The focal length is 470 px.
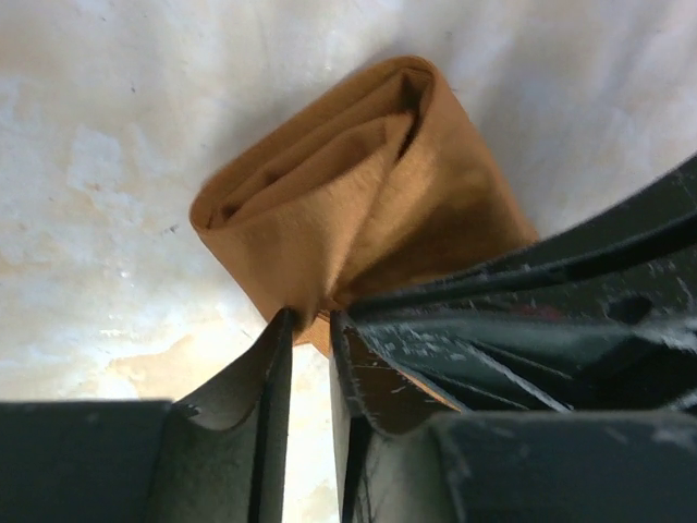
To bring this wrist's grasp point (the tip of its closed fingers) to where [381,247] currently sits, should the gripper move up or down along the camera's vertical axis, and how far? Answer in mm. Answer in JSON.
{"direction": "up", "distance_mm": 24}

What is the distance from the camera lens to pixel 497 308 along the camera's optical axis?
131mm

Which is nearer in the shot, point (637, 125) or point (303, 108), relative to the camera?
point (303, 108)

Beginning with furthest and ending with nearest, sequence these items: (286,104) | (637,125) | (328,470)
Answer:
(328,470) → (637,125) → (286,104)

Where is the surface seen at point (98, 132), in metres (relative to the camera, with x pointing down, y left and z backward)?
(-0.033, 0.065, -0.116)

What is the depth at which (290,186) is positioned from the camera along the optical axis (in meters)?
0.129

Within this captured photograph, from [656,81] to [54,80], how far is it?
0.686 feet

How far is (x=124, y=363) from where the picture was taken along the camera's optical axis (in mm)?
154

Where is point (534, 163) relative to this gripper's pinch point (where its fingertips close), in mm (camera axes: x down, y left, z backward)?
(-57, -83, -38)

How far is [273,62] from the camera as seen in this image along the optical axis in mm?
127

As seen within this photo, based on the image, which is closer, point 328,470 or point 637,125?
point 637,125

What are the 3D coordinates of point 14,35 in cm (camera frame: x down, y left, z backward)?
(-5.1, 7.5, -9.9)

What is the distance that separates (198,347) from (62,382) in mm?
45

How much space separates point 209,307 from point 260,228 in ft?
0.150

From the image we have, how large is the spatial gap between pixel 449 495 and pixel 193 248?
12.5cm

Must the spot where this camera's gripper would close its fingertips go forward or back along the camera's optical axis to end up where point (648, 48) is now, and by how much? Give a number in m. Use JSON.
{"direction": "forward", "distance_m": 0.032}

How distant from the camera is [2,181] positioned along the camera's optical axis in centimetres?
11.2

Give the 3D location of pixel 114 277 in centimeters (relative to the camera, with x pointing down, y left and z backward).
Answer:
(0.5, 7.1, -13.7)

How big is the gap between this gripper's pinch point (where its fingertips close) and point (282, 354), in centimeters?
4.2

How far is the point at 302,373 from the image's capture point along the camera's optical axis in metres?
0.191

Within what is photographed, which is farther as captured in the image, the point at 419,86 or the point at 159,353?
the point at 159,353

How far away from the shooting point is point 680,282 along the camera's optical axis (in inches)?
4.35

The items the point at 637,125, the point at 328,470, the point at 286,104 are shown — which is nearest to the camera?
the point at 286,104

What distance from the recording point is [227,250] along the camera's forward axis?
13.2cm

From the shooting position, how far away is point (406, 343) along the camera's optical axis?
145 millimetres

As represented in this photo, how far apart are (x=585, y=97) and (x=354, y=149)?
0.345 feet

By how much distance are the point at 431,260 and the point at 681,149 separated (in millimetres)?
143
